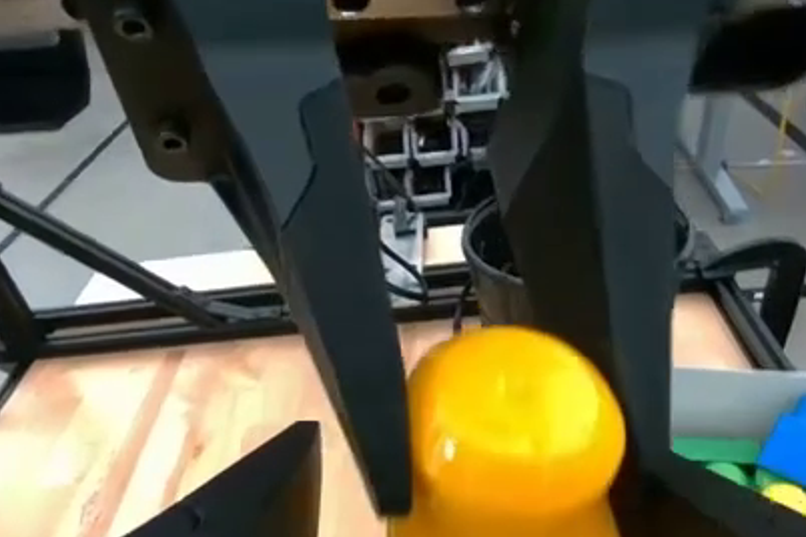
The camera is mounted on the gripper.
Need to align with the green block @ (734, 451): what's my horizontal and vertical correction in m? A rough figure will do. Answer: right: 0.23, down: 0.17
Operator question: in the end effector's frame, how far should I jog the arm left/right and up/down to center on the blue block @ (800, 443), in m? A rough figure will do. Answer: right: 0.25, down: 0.15
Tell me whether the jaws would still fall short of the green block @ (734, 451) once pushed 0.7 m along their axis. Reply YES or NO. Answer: NO
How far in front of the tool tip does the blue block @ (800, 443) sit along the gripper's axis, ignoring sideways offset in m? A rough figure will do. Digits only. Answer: 0.26
